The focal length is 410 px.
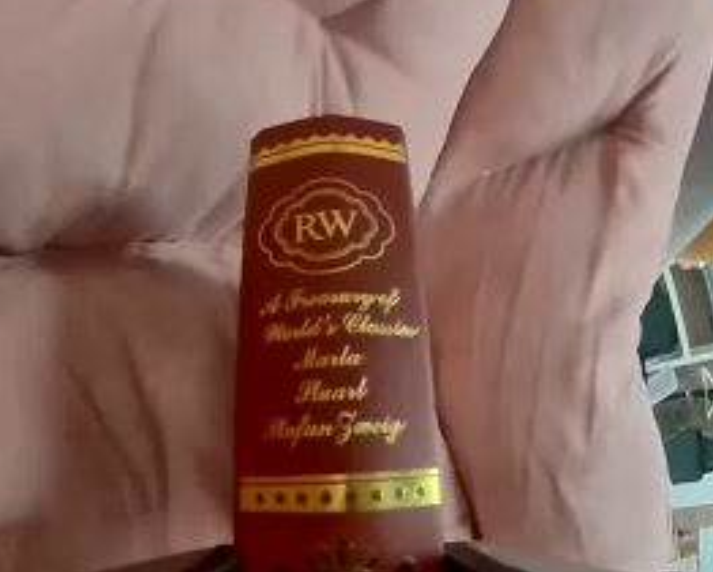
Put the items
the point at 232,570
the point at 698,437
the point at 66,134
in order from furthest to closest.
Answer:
the point at 698,437, the point at 66,134, the point at 232,570

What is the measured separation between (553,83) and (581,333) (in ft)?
0.583

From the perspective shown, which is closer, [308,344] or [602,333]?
[308,344]

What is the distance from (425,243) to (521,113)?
120 mm

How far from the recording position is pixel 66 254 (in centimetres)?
14.8

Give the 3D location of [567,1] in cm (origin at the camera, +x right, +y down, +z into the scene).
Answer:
(14.7, -20.5, 25.1)

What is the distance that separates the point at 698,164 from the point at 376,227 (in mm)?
389

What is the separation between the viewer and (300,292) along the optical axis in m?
0.088

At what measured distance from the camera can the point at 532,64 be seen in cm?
26.8

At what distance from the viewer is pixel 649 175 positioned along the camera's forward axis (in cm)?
27.4

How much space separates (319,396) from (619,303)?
10.80 inches

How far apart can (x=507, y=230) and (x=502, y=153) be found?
0.059 m

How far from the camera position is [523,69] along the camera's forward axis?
10.66 inches

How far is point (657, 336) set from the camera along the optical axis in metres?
2.977

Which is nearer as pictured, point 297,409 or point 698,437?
point 297,409

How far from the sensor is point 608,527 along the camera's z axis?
240 mm

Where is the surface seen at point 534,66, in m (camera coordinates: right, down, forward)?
(0.124, -0.157, 0.269)

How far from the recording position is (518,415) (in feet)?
0.866

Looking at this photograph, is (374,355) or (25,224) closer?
(374,355)

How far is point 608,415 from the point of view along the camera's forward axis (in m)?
0.256

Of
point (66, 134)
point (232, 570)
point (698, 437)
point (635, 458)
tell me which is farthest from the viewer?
point (698, 437)

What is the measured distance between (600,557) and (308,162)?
32.3 centimetres

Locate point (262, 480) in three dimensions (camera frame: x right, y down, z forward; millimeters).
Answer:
(-19, 39, 76)
